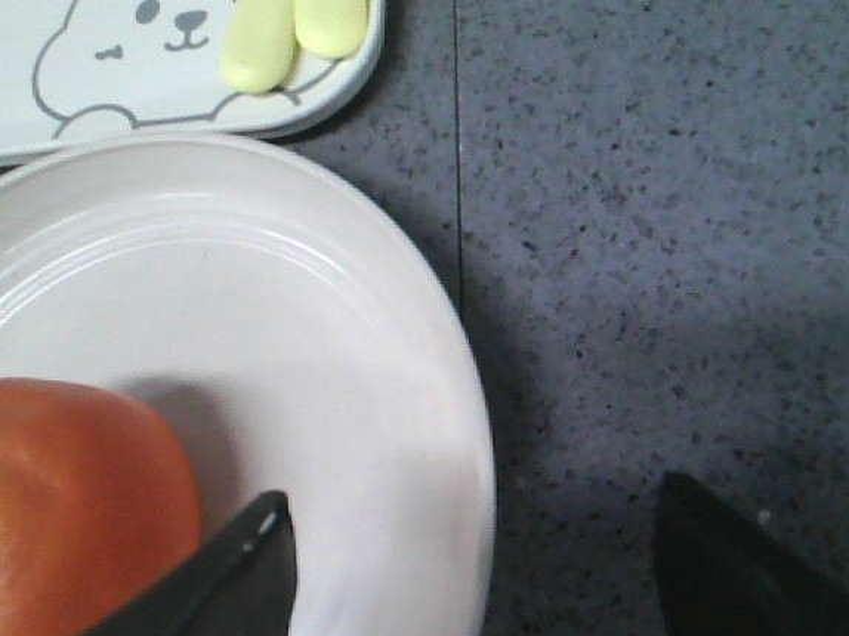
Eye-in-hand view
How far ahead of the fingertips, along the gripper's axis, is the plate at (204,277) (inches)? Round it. It's 4 in.
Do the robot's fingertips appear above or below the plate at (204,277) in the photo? The robot's fingertips appear below the plate at (204,277) in the photo.
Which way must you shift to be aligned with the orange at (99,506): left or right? Hmm, left.
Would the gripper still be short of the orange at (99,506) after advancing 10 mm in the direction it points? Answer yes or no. Yes
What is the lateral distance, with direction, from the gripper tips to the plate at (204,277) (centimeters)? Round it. 7 cm to the left.
